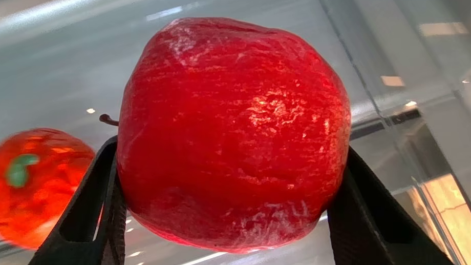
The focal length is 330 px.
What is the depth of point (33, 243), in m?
0.197
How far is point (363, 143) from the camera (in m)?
0.271
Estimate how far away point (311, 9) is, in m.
0.256
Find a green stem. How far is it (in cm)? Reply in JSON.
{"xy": [18, 170], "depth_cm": 19.0}
